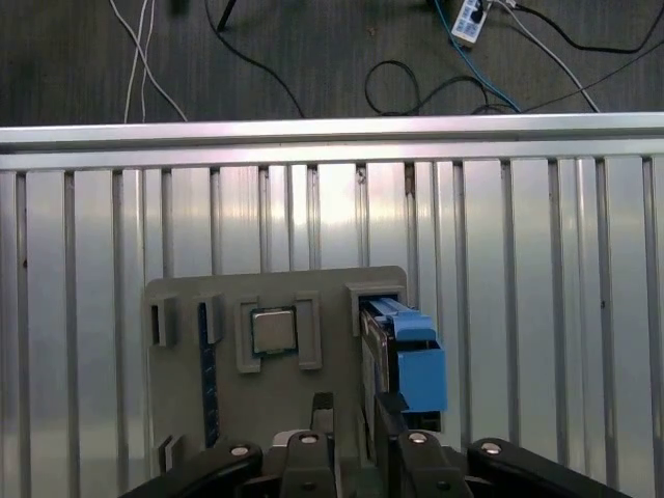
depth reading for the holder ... 32.4 cm
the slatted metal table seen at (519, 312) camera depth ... 33.8 cm
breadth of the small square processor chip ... 3.2 cm
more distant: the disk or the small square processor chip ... The small square processor chip
